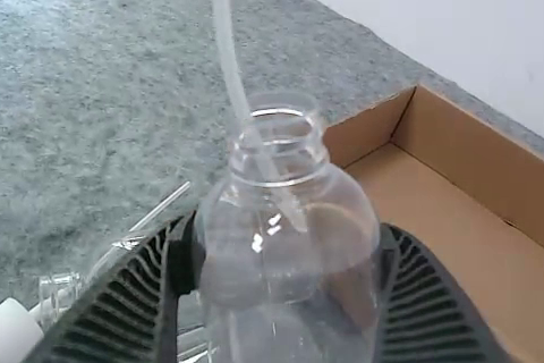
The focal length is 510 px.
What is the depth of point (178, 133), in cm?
39.8
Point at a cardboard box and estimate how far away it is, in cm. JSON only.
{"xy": [536, 245], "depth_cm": 40.5}
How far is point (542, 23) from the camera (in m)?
0.509
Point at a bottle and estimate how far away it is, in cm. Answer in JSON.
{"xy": [289, 285], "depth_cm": 11.0}
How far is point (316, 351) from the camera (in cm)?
11.6
